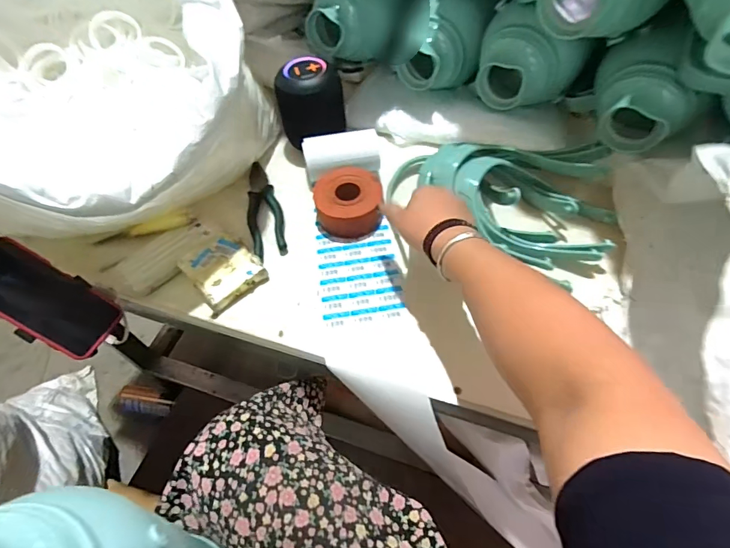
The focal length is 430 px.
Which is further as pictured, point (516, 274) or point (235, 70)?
point (235, 70)

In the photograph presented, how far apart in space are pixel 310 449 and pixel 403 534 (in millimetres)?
130

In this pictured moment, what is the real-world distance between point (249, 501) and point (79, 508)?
0.676 feet

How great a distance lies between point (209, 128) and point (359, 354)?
1.010 feet

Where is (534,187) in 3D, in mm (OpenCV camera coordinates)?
(241, -122, 610)

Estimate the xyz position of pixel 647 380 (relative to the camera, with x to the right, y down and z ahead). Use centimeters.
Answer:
(16.7, 6.3, 25.4)

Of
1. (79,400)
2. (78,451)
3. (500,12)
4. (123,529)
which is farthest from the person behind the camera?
(79,400)

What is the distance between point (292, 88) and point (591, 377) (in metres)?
0.576

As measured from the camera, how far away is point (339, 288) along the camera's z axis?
57.5cm

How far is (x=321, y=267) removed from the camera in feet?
1.957

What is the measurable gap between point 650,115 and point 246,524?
2.135 ft

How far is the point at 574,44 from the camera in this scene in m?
0.570

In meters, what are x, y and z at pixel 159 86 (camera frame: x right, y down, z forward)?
(-0.278, -0.255, 0.583)

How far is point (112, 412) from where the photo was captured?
3.715ft

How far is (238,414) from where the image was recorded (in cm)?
49.4

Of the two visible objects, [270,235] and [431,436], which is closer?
[431,436]

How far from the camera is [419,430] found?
492 mm

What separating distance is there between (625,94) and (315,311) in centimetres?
47.7

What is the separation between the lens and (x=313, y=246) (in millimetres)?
618

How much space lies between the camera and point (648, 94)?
1.720 ft

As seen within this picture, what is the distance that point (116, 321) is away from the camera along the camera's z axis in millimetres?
563

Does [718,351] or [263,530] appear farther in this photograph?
[263,530]

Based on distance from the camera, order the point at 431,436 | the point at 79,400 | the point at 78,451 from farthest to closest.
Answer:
1. the point at 79,400
2. the point at 78,451
3. the point at 431,436
